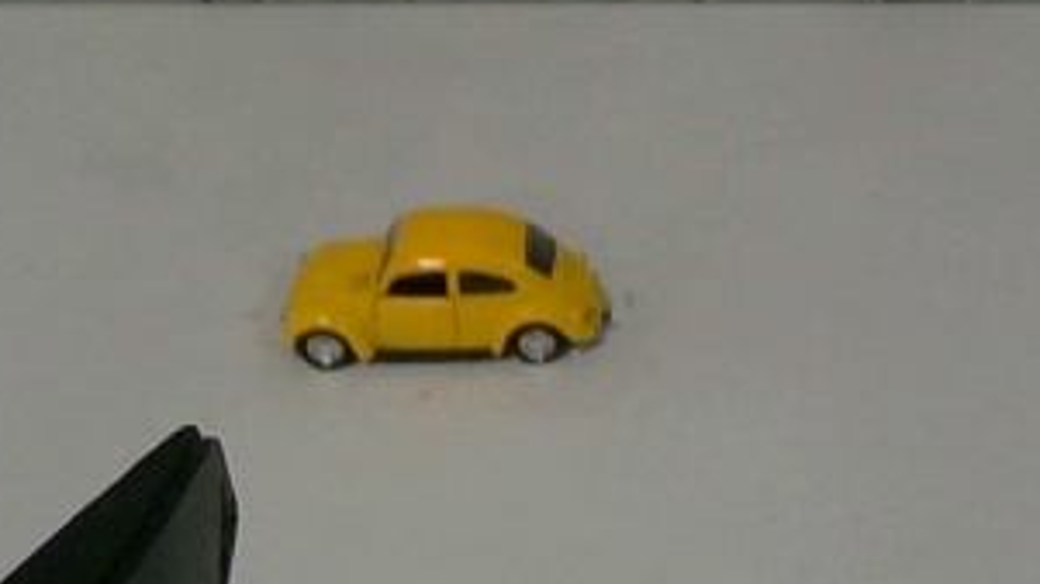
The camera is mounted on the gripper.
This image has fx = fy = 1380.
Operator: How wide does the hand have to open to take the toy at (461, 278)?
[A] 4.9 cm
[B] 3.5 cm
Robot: A
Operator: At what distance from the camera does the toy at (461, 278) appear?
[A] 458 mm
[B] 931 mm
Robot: A
